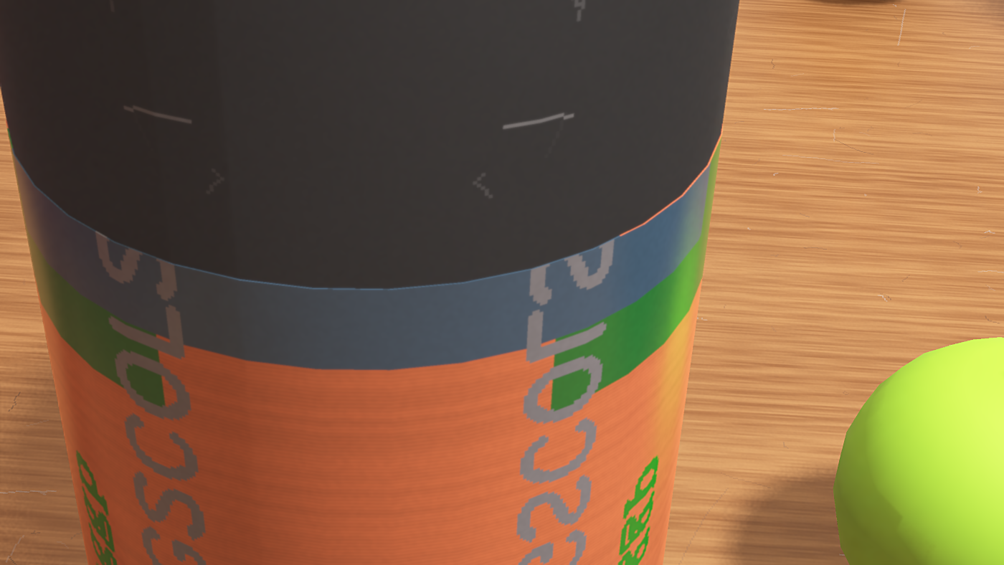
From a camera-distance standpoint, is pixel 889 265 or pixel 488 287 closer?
pixel 488 287

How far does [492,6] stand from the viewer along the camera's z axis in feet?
0.38

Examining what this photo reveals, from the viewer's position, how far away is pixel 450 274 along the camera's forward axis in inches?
5.16

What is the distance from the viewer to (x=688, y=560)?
310mm

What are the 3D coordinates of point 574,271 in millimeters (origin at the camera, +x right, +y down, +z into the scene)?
(7, -1, 137)

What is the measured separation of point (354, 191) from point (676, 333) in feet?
0.16

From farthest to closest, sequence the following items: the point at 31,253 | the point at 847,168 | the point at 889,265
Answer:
the point at 847,168 → the point at 889,265 → the point at 31,253

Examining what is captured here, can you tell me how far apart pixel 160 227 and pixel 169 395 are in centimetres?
2.0

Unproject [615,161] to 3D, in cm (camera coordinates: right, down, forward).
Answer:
(1.0, -1.1, 13.3)

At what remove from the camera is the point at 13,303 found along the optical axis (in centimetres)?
37.4

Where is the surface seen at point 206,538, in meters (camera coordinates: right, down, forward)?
(-0.030, 0.026, 0.153)

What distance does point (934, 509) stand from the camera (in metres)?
0.26

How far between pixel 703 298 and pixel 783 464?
0.207 feet

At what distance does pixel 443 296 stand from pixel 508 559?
3.7 cm

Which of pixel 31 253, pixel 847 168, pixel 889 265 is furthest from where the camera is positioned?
pixel 847 168

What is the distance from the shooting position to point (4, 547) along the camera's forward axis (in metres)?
0.31

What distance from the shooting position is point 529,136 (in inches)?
4.94

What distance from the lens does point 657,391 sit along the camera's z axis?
0.16 m

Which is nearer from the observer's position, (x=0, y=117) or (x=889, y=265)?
(x=889, y=265)

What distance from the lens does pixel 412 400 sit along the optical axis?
0.14 meters

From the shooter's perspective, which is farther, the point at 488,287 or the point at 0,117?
the point at 0,117

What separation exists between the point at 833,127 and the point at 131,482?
1.126 feet
